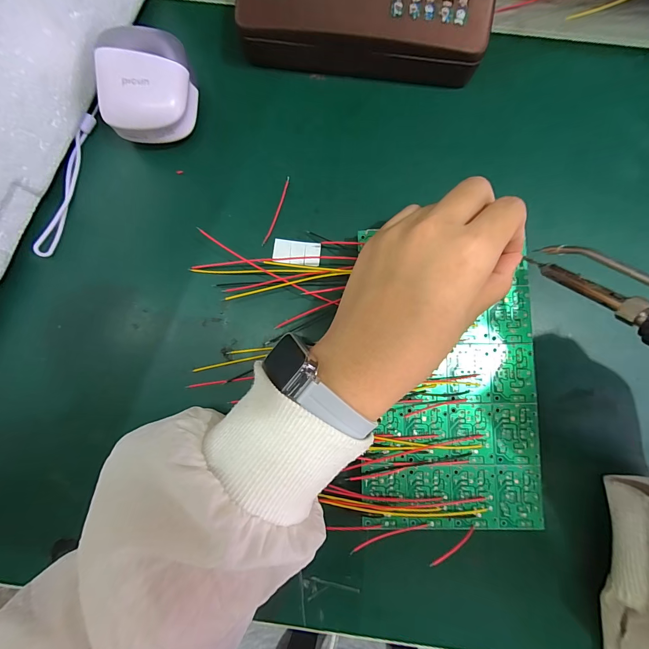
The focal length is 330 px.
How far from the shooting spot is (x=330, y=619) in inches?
7.70

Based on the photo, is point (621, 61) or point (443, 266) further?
point (621, 61)

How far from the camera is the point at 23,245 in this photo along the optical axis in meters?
0.21

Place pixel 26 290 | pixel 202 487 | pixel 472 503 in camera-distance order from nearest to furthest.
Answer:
1. pixel 202 487
2. pixel 472 503
3. pixel 26 290

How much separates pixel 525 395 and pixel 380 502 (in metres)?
0.10

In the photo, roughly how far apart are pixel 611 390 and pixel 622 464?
1.75 inches

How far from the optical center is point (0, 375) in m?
0.21

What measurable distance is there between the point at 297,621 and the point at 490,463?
148 millimetres

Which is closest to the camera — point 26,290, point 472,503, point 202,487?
point 202,487

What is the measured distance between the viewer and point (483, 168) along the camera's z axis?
0.21 m

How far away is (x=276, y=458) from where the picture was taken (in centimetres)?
14.5

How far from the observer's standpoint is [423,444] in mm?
190

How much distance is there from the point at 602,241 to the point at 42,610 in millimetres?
365

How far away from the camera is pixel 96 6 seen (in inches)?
7.58

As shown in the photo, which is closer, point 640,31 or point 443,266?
point 443,266

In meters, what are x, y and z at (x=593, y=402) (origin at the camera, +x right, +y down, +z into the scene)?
(0.169, 0.049, 0.206)

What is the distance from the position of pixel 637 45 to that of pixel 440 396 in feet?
0.91

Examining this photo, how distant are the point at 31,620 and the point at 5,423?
11.8 centimetres

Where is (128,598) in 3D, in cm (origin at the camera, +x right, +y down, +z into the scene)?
(-8.2, 11.4, 13.6)

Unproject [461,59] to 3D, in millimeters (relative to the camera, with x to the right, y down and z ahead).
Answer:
(84, -162, 200)

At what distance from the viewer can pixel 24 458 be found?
207 mm

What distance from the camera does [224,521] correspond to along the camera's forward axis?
0.426 ft
